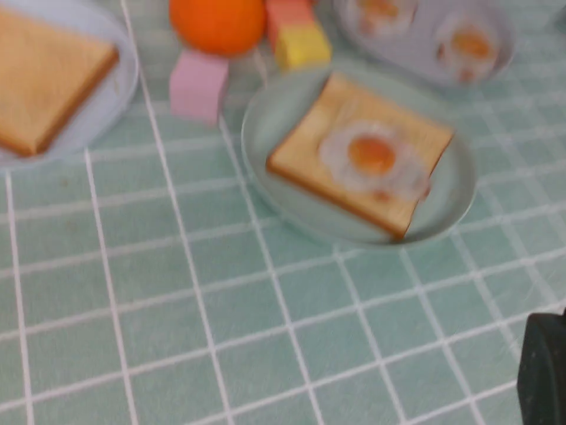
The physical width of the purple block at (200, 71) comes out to 0.04 m.
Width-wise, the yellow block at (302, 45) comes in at 0.04 m.
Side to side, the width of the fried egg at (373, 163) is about 0.08 m.
